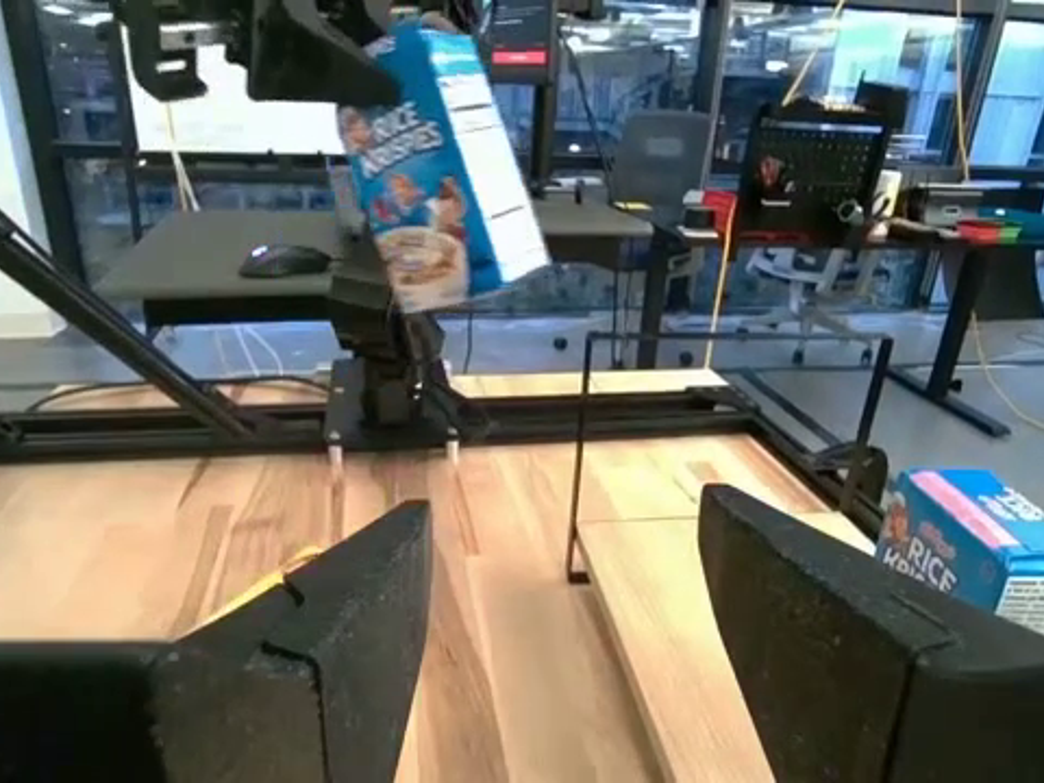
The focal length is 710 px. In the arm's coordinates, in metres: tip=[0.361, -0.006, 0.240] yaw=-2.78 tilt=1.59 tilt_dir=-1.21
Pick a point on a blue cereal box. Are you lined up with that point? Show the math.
Blue cereal box: pixel (966, 540)
Going straight down, the gripper lands: below the image
Error right in the image ≈ 0.169 m
Error up in the image ≈ 0.136 m
Image right, in the arm's axes = (cos(yaw), sin(yaw)) = (cos(-2.78), sin(-2.78)) = (-0.935, -0.354)
Image up, in the arm's axes = (-sin(yaw), cos(yaw)) = (0.354, -0.935)
Move = error right × image right + error up × image up = 0.169 × (-0.935, -0.354) + 0.136 × (0.354, -0.935) = (-0.110, -0.187) m
Target = tip + move = (0.361, -0.006) + (-0.110, -0.187) = (0.251, -0.193) m
Distance to move = √((-0.110)² + (-0.187)²) = 0.217 m
Lined up (within 0.02 m)? 0.217 ≥ 0.02, so no
